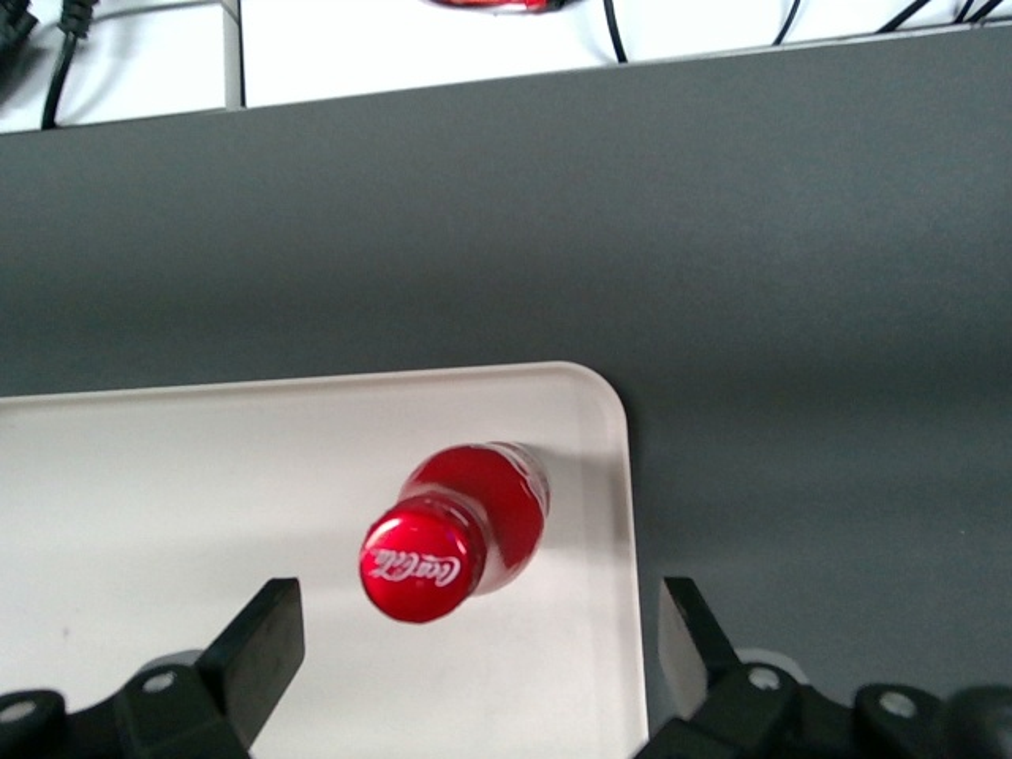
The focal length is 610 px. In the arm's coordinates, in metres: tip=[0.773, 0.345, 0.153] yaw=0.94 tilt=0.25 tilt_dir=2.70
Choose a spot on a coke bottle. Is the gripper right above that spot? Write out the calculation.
Coke bottle: at (454, 530)
Where the gripper would land: (475, 589)
Error right in the picture ≈ -0.002 m
Error up in the picture ≈ 0.017 m
Picture right, in the arm's axes = (cos(yaw), sin(yaw)) = (cos(0.94), sin(0.94)) = (0.590, 0.808)
Picture up, in the arm's axes = (-sin(yaw), cos(yaw)) = (-0.808, 0.590)
Move = error right × picture right + error up × picture up = -0.002 × (0.590, 0.808) + 0.017 × (-0.808, 0.590) = (-0.015, 0.008) m
New position = tip + move = (0.773, 0.345) + (-0.015, 0.008) = (0.758, 0.353) m
Length of the move = √((-0.015)² + 0.008²) = 0.017 m
Lined up (within 0.02 m)? 0.017 < 0.02, so yes
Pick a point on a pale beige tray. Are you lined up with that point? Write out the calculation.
Pale beige tray: at (188, 490)
Where the gripper would land: (475, 589)
Error right in the picture ≈ -0.176 m
Error up in the picture ≈ 0.017 m
Picture right, in the arm's axes = (cos(yaw), sin(yaw)) = (cos(0.94), sin(0.94)) = (0.590, 0.808)
Picture up, in the arm's axes = (-sin(yaw), cos(yaw)) = (-0.808, 0.590)
Move = error right × picture right + error up × picture up = -0.176 × (0.590, 0.808) + 0.017 × (-0.808, 0.590) = (-0.118, -0.132) m
New position = tip + move = (0.773, 0.345) + (-0.118, -0.132) = (0.655, 0.213) m
Length of the move = √((-0.118)² + (-0.132)²) = 0.177 m
Lined up (within 0.02 m)? 0.177 ≥ 0.02, so no
